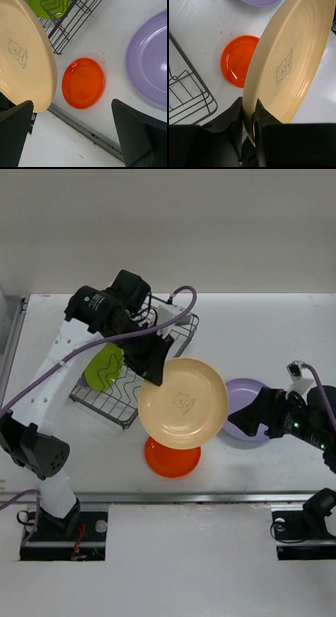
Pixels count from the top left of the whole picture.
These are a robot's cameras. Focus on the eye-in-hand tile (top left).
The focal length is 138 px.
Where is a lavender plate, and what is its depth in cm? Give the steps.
Position in the image: (163, 62)
Opposite edges: (156, 14), (156, 104)
Size in the image = 104 − 14 = 90 px
True size ≈ 17.9 cm
Distance from the camera = focal length × true size / size in the image = 138 × 17.9 / 90 = 27.4 cm
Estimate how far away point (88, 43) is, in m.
0.423
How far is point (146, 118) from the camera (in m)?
0.090
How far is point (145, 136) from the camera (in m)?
0.075
